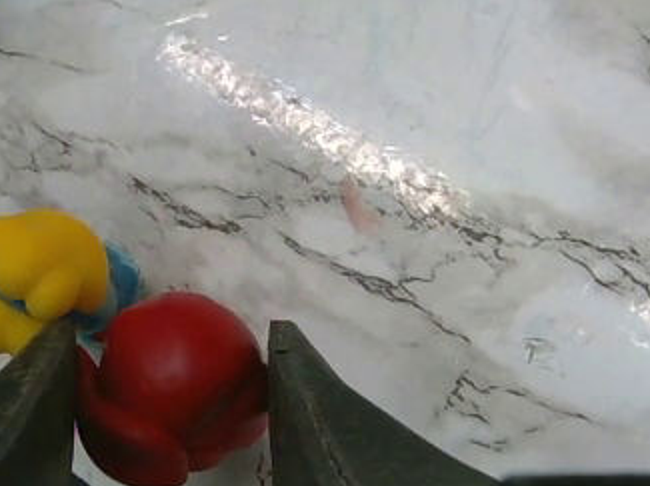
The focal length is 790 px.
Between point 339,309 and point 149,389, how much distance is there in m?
0.060

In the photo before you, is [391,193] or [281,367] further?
[391,193]

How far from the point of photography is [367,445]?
9.0 centimetres

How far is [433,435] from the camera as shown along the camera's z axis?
0.575 ft

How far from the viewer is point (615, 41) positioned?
0.182m

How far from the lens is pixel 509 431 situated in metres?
0.174

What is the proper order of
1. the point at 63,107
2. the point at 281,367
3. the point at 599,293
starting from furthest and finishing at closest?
the point at 63,107 → the point at 599,293 → the point at 281,367

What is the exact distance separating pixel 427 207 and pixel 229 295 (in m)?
0.050

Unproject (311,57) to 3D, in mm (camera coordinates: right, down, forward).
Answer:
(-4, -45, 190)

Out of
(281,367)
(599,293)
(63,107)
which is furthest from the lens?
(63,107)

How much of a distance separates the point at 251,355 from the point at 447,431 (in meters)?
0.055

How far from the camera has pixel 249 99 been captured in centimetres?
19.1

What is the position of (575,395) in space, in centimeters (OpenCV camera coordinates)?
(5.1, 3.2, 17.3)

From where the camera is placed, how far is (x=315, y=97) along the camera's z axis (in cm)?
18.9

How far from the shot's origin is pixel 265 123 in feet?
0.621

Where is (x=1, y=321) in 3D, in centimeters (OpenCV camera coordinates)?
(-6.1, 1.5, 14.2)

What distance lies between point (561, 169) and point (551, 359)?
4.1cm

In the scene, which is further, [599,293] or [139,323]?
[599,293]

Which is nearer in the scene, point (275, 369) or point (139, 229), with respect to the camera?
point (275, 369)

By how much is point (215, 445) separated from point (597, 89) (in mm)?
113

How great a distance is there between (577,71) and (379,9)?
0.046 metres

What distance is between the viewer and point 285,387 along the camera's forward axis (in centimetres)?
11.2

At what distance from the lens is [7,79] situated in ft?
0.657
